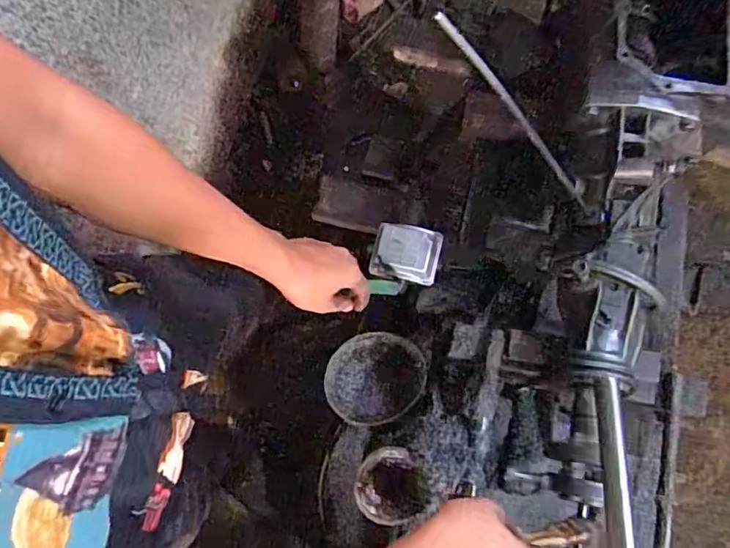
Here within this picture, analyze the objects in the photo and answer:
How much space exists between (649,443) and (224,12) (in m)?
1.18

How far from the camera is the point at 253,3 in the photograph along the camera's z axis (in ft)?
4.62

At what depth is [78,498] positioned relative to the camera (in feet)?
1.13

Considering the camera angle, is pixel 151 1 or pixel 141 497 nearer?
pixel 141 497

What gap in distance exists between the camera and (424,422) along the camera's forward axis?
638mm

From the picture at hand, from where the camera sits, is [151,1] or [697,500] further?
[697,500]

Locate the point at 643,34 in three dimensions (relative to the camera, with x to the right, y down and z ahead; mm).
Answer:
(342, -294, 674)

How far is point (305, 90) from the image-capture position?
1.48 meters

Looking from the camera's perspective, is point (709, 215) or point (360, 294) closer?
point (360, 294)

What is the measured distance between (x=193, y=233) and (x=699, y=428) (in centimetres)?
124.8

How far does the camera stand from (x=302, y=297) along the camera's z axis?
0.56m

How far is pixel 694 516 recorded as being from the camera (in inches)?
48.21

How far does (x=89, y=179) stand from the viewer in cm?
36.9

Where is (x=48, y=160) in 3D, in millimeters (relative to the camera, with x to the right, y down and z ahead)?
(-202, -72, 350)

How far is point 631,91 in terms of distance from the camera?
0.59 meters

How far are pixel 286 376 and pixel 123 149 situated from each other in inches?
15.34

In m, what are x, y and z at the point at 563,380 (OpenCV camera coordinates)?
(0.208, 0.112, 0.577)

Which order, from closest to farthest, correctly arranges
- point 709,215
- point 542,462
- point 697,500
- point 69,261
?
point 69,261 → point 542,462 → point 697,500 → point 709,215

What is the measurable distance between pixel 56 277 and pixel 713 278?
1451 millimetres

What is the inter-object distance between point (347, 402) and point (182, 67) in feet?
2.60

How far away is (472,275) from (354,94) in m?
0.92

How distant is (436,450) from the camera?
608 mm

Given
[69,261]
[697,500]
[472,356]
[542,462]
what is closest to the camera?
[69,261]
